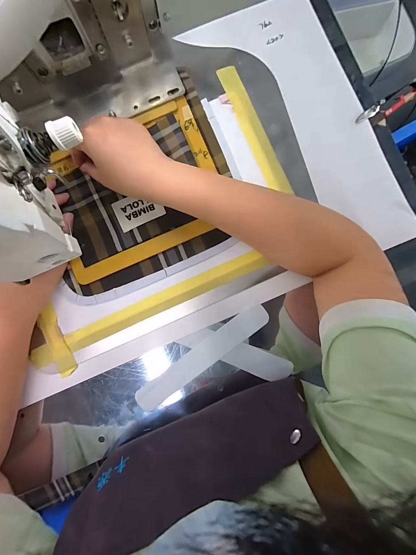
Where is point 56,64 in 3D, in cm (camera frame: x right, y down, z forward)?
(-17.1, -24.1, 27.8)

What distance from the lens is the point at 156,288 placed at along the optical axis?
0.31 m

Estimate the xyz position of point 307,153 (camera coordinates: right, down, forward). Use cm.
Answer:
(12.5, -15.7, 31.0)

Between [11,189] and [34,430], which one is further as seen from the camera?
[34,430]

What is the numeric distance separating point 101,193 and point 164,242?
4.00 inches

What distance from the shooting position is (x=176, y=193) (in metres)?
0.25

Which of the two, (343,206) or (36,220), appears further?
(343,206)

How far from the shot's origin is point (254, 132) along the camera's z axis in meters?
0.31

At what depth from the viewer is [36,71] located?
0.27 metres

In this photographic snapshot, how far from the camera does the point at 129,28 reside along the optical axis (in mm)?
265

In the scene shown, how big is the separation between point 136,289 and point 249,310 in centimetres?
14.5

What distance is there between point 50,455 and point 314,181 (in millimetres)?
506

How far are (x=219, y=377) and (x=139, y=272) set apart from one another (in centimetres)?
16.7

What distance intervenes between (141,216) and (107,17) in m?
0.20

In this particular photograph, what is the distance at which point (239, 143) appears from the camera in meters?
0.31

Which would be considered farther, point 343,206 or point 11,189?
point 343,206

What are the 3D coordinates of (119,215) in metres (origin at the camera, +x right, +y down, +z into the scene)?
(-0.111, -0.077, 0.309)

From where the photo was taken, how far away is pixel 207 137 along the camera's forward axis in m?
0.31

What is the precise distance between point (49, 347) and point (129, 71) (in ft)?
1.17

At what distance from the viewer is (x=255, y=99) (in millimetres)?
313

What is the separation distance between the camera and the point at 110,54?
28.2cm
